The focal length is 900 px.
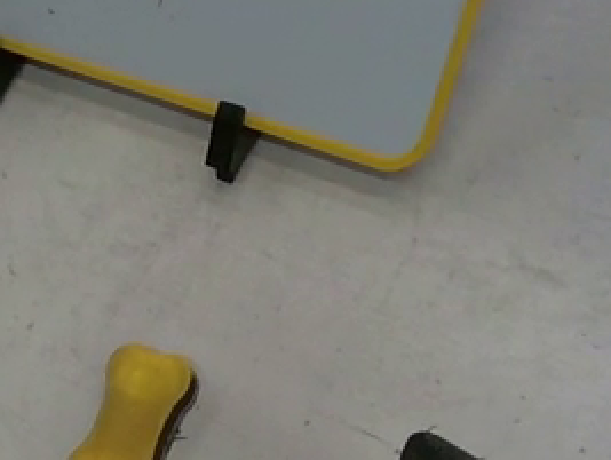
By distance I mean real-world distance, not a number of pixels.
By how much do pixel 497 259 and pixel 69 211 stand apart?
210 mm

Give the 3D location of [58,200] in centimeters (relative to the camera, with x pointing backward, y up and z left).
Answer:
(-45.7, 1.6, 12.8)

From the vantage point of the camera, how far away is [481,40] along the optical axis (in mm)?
469

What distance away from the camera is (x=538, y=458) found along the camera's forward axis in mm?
372

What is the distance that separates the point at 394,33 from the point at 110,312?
0.180m

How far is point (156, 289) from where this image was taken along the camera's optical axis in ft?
1.403

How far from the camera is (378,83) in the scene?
40.9 cm

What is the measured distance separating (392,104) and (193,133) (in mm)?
111

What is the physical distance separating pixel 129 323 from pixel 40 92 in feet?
0.497

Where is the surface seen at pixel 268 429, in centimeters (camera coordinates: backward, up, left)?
(-39.0, -8.8, 1.6)

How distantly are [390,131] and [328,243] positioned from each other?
0.059 meters

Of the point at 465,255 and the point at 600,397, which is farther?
the point at 465,255

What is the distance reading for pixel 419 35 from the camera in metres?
0.400

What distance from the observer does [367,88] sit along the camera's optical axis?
0.410 metres

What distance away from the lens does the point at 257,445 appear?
1.271 feet

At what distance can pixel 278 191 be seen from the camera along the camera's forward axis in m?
0.445

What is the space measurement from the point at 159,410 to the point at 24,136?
0.184 meters

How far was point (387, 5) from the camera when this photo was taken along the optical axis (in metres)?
0.403

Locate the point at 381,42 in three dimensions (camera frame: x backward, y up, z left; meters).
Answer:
(-0.406, 0.079, -0.031)
